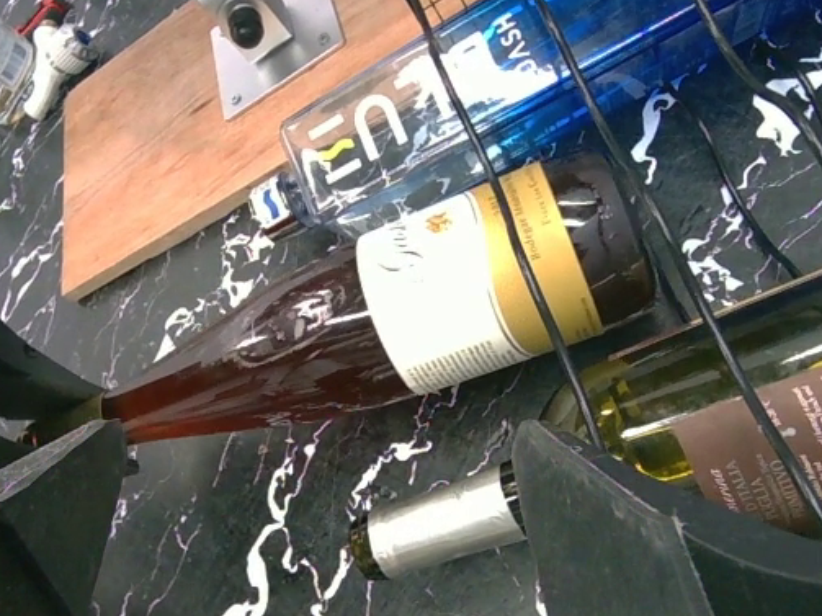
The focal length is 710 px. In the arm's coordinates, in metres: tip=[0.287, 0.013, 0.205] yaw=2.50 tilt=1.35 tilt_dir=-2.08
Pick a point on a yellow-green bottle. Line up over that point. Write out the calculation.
Yellow-green bottle: pixel (695, 417)
Spot straight below the gripper: (555, 550)
Offset right in the image ≈ 0.068 m
Offset up in the image ≈ 0.021 m
Image right, in the arm's axes = (cos(yaw), sin(yaw)) = (cos(2.50), sin(2.50)) = (-0.801, 0.598)
Image up, in the arm's axes = (-sin(yaw), cos(yaw)) = (-0.598, -0.801)
Move = offset right × image right + offset up × image up = 0.068 × (-0.801, 0.598) + 0.021 × (-0.598, -0.801) = (-0.067, 0.024) m
Goal = tip + move = (0.287, 0.013) + (-0.067, 0.024) = (0.220, 0.037) m
Length of the move = √((-0.067)² + 0.024²) = 0.071 m
Lined up to begin with (within 0.02 m)? 0.071 ≥ 0.02, so no
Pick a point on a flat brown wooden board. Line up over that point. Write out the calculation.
Flat brown wooden board: pixel (172, 139)
Spot straight below the gripper: (555, 550)
Offset right in the image ≈ -0.231 m
Offset up in the image ≈ 0.316 m
Image right, in the arm's axes = (cos(yaw), sin(yaw)) = (cos(2.50), sin(2.50)) = (-0.801, 0.598)
Image up, in the arm's axes = (-sin(yaw), cos(yaw)) = (-0.598, -0.801)
Move = offset right × image right + offset up × image up = -0.231 × (-0.801, 0.598) + 0.316 × (-0.598, -0.801) = (-0.004, -0.391) m
Goal = tip + move = (0.287, 0.013) + (-0.004, -0.391) = (0.283, -0.378) m
Length of the move = √((-0.004)² + (-0.391)²) = 0.391 m
Lined up to begin with (within 0.02 m)? 0.391 ≥ 0.02, so no
